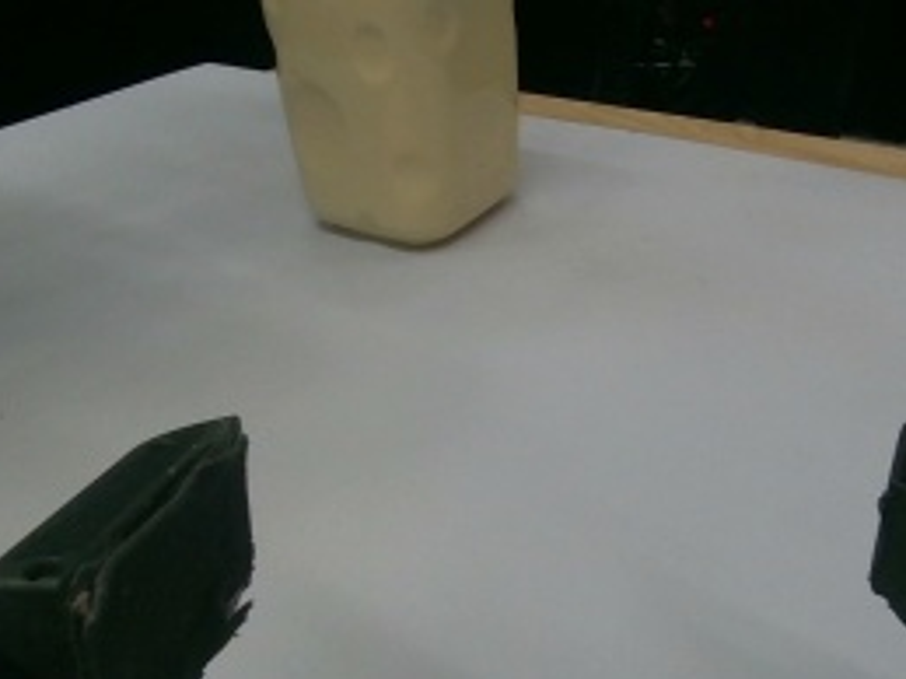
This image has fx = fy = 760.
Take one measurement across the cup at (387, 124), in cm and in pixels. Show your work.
True span ~ 9.8 cm
Endpoints: (288, 124), (515, 124)
Span in pixels = 515 - 288 = 227 px
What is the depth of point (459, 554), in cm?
19.7
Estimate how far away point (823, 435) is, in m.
0.223
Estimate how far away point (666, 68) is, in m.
1.704
